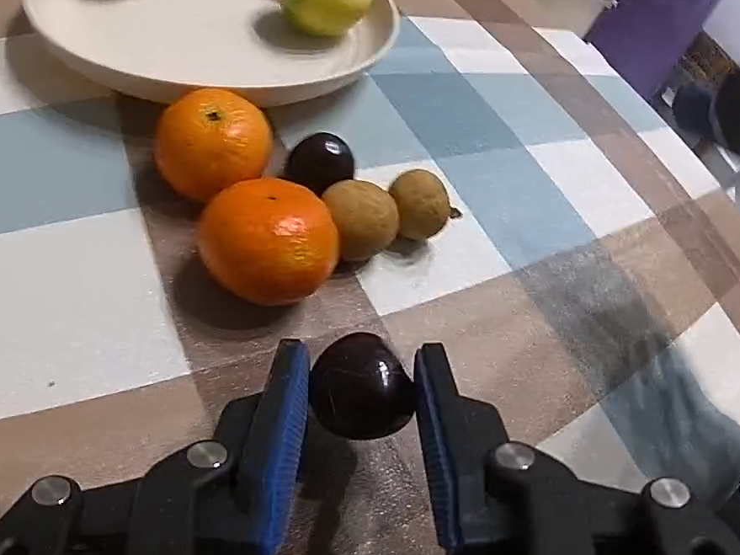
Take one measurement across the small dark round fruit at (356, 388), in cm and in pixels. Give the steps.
True span ≈ 2.7 cm
Opposite edges: (330, 343), (385, 437)
Span in the image = √((385 - 330)² + (437 - 343)²) = 109 px
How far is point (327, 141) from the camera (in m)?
0.187
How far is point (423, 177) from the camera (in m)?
0.189
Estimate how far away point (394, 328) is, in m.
0.172
